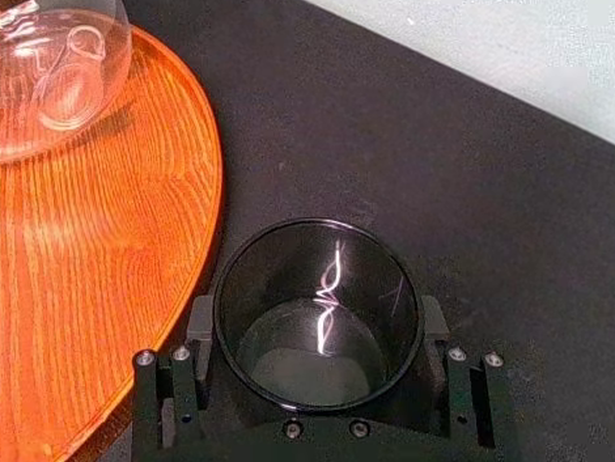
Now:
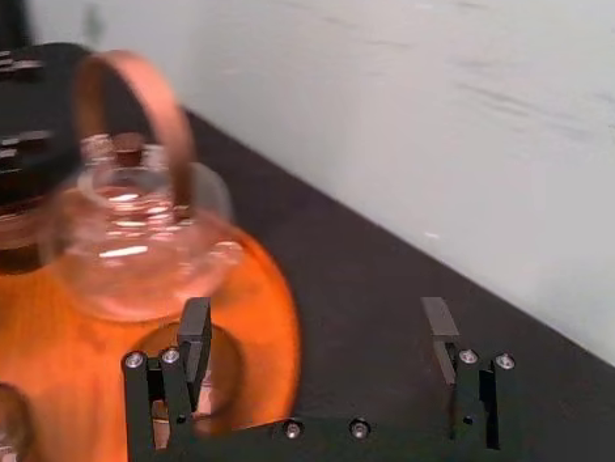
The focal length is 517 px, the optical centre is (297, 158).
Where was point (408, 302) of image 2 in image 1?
[381, 113]
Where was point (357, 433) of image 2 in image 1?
on the gripper
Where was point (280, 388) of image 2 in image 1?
[202, 235]
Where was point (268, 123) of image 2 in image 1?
out of view
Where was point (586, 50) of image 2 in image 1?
out of view
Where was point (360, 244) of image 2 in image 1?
[316, 44]
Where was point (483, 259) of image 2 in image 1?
[481, 49]
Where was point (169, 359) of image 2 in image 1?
on the gripper
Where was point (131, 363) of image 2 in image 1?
on the gripper
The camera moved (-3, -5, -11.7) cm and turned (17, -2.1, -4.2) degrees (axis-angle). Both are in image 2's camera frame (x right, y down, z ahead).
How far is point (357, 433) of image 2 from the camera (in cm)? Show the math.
Match in image 1: it moves with the camera, so can't triangulate
Depth by eye ≈ 12.2 cm
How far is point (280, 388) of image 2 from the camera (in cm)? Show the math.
Match in image 1: (202, 235)
Lens distortion: small
Corrected for the turn = (202, 235) rotated by (-17, 2.1, 4.2) degrees = (202, 396)
Disparity in x = 202 − 280 = -78 px
Pixels from centre = 202 − 297 = -95 px
Depth = (focal length × move right − pixels from centre × move ahead) / disparity = (517 × (-3) − (-95) × (-11.7)) / (-78) = (-1551 − 1111.5) / (-78) = -2662.5 / (-78) = 34.1 cm
